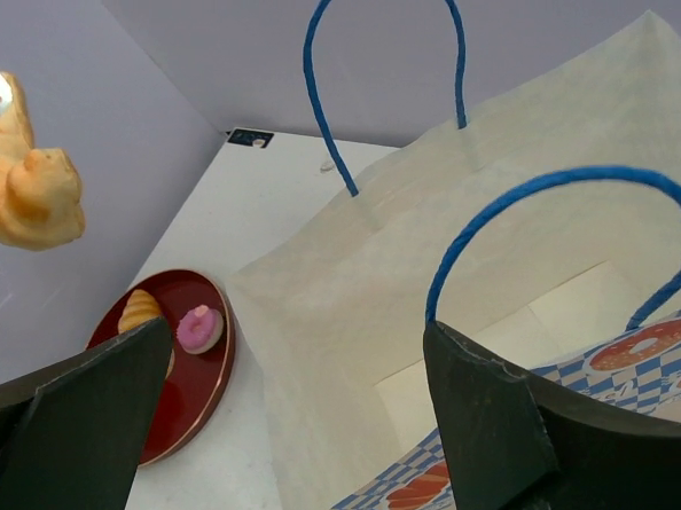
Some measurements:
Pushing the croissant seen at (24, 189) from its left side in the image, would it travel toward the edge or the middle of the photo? The middle.
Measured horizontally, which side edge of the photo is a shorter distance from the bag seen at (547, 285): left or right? Right.
